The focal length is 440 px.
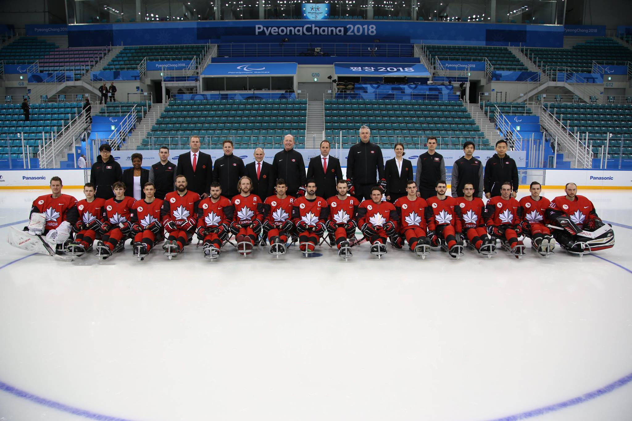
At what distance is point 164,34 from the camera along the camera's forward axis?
26.8m

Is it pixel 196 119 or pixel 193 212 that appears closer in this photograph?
pixel 193 212

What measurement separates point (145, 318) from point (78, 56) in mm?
27457

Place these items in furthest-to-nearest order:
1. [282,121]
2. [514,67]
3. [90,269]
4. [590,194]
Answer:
[514,67]
[282,121]
[590,194]
[90,269]

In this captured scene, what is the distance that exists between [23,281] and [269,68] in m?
19.9

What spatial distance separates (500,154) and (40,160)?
49.0 ft

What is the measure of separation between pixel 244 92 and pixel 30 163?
10.9 metres

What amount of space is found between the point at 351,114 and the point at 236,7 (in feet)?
41.6

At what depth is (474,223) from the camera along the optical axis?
601cm

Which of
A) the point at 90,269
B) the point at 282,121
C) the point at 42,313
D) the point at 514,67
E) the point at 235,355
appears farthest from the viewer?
the point at 514,67

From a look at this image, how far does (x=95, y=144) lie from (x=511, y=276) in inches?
556

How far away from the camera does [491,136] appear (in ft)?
60.2

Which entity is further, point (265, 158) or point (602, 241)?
point (265, 158)

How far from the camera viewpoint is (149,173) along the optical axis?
6492 mm

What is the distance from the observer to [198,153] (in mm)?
6535

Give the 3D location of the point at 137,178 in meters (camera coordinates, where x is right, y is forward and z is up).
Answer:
(-2.64, 6.48, 0.47)

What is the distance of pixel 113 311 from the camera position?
384cm

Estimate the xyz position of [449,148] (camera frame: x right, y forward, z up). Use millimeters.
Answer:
(4757, 15578, 2206)

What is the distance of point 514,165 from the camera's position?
6.41 meters

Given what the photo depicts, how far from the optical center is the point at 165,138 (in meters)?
16.3

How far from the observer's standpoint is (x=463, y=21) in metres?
26.9

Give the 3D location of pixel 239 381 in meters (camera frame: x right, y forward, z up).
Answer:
(-0.47, 2.69, -1.05)

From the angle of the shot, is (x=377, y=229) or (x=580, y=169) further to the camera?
(x=580, y=169)
